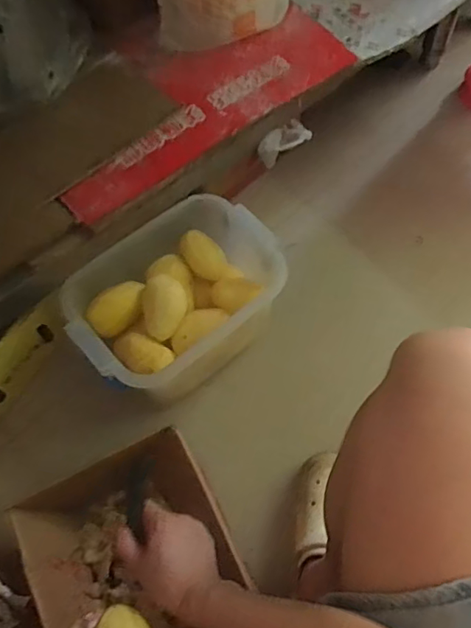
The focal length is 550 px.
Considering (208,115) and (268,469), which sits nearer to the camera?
(208,115)

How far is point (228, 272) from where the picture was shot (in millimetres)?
775

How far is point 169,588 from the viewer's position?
47.1cm

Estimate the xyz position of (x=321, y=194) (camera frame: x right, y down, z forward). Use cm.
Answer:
(15.6, -21.3, 97.2)

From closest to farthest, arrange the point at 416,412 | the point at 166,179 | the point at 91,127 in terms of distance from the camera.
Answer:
1. the point at 416,412
2. the point at 166,179
3. the point at 91,127

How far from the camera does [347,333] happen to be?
911 mm

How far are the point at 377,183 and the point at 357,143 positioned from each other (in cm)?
9.6

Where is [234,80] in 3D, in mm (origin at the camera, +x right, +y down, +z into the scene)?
(2, -331, 795)

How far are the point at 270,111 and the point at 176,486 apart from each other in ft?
1.726

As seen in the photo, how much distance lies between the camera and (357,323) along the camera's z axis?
0.909 m

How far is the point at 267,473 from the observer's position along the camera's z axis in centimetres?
90.9

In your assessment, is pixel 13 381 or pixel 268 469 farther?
pixel 268 469

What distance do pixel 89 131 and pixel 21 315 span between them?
29.4 cm

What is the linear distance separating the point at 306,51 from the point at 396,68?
0.414 m

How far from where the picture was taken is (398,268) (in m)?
0.910

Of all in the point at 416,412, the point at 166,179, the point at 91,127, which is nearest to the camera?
the point at 416,412

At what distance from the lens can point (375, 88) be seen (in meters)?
1.120

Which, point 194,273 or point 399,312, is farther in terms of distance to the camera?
point 399,312

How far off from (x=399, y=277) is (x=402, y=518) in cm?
57.5

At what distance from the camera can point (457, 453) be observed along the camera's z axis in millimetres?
391

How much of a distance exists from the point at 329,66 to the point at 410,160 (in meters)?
0.308

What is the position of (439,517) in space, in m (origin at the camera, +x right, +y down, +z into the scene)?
(0.150, 0.150, 0.385)

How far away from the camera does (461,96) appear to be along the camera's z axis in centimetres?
108.2
